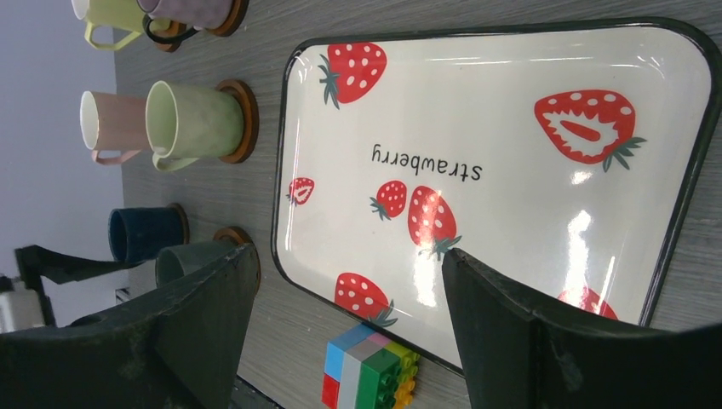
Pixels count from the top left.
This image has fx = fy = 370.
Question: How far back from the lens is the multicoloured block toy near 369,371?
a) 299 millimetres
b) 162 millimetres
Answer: a) 299 millimetres

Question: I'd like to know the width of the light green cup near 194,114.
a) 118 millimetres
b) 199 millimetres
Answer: a) 118 millimetres

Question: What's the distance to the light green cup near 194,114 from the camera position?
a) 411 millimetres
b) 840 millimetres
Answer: a) 411 millimetres

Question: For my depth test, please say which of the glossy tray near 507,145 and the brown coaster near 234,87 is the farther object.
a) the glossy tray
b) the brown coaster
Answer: b) the brown coaster

